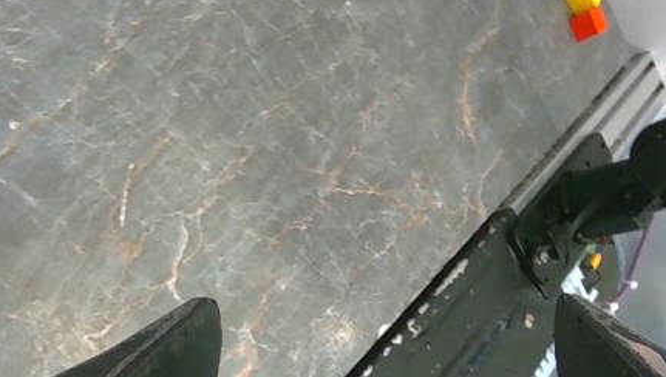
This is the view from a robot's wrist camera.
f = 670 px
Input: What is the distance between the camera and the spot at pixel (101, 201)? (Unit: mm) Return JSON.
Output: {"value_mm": 336}
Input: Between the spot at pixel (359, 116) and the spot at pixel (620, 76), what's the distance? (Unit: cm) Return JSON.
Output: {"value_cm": 42.3}
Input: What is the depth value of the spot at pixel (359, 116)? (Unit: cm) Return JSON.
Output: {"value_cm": 45.8}
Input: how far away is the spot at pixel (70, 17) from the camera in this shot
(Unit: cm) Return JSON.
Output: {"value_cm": 34.8}
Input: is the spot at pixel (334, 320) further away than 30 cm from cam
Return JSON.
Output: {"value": true}
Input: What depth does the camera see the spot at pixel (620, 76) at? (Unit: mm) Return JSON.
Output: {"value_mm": 737}
